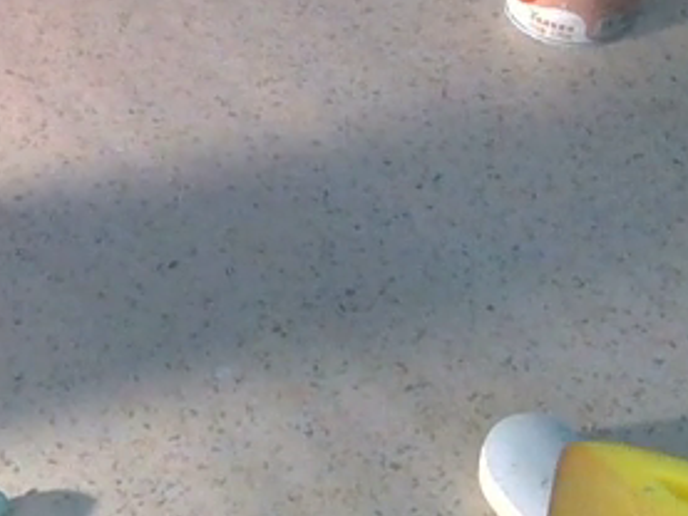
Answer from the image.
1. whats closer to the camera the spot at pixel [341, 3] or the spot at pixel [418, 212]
the spot at pixel [418, 212]
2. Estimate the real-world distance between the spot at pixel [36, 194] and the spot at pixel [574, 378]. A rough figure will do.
0.27m
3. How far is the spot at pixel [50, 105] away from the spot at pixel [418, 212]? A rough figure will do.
0.21m
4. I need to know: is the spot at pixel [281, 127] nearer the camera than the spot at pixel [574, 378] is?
nope
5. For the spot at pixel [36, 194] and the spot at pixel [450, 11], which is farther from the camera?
the spot at pixel [450, 11]
